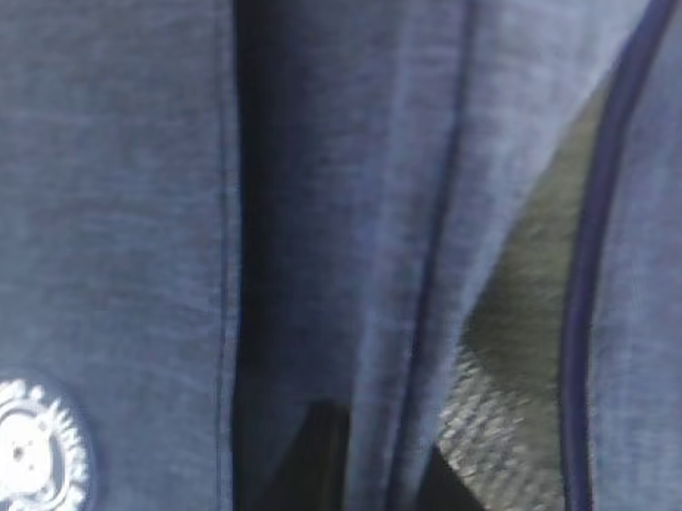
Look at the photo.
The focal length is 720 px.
Depth reading at the spot at column 391, row 430? Answer in a sentence.
=> Its depth is about 8.6 cm.
Depth reading at the spot at column 307, row 494? Answer in a sentence.
=> Its depth is about 8.7 cm.
Depth reading at the spot at column 424, row 474? Answer in a sentence.
=> Its depth is about 9.1 cm.
